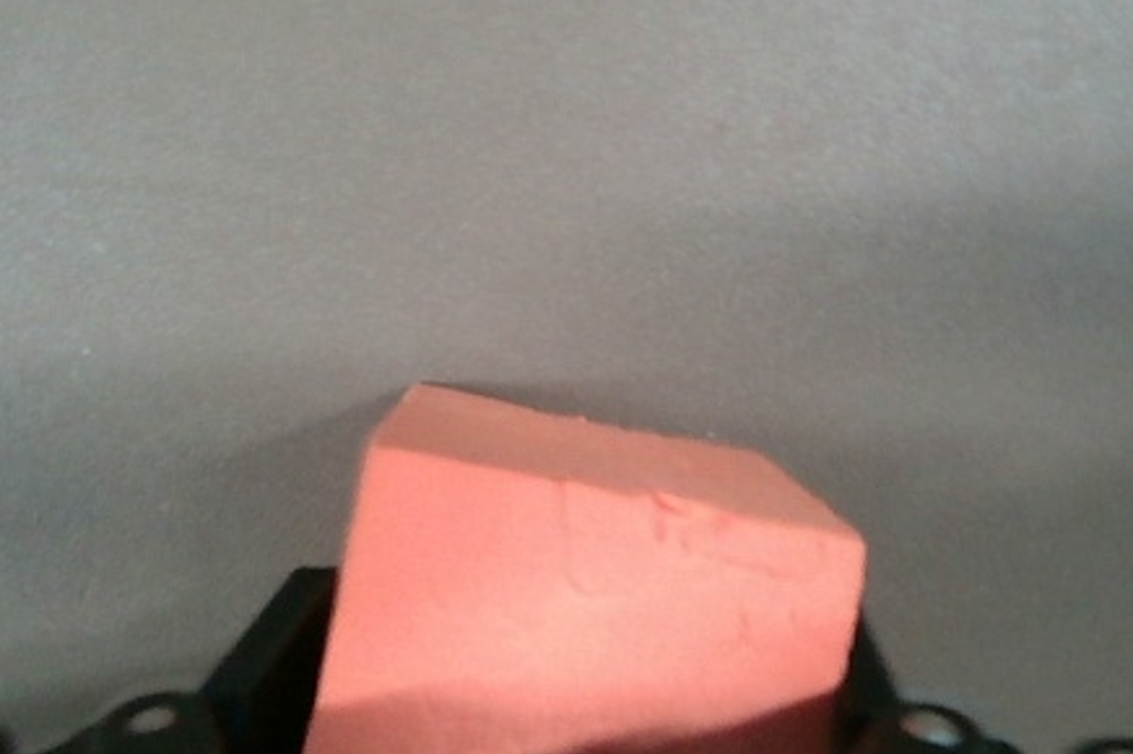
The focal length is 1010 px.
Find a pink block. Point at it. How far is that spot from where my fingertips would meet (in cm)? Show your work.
Where the fingertips would meet: pixel (571, 652), depth ~ 16.4 cm
Pink block: pixel (593, 625), depth ~ 11.6 cm
Forward = object depth - fingertip depth = 11.6 - 16.4 = -4.8 cm
Right of the fingertips ~ 0.6 cm
Down from the fingertips ~ -2.1 cm
Total distance = sqrt(forward**2 + right**2 + down**2) = sqrt((-4.8)**2 + 0.6**2 + (-2.1)**2) = 5.3 cm
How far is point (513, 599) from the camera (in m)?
0.115
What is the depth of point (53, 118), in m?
0.156
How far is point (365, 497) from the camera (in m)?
0.114
